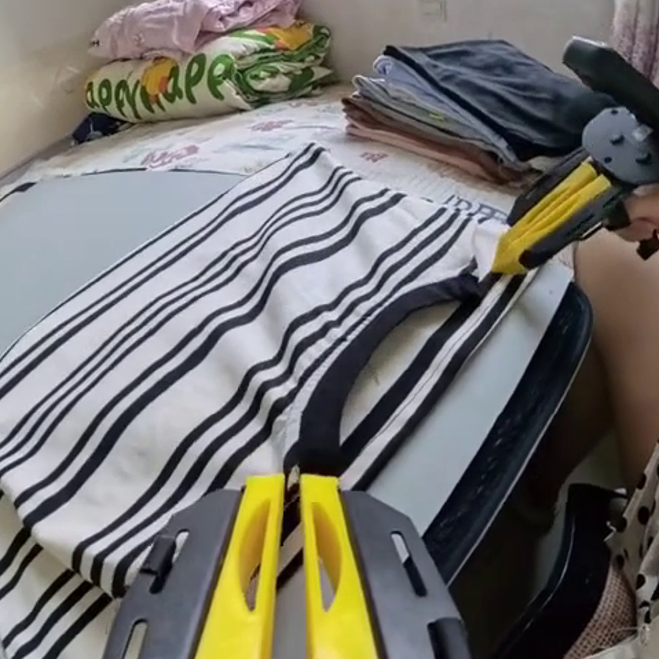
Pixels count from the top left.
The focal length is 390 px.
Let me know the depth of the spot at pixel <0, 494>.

It's 267 mm away.

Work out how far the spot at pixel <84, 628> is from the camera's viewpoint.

The depth is 172 mm.

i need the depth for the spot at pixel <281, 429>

The camera is 287 mm from the spot at pixel <281, 429>.

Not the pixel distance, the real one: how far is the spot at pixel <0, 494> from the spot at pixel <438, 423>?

Around 416 mm, point to point.

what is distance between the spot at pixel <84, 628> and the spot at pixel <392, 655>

About 257 mm apart.

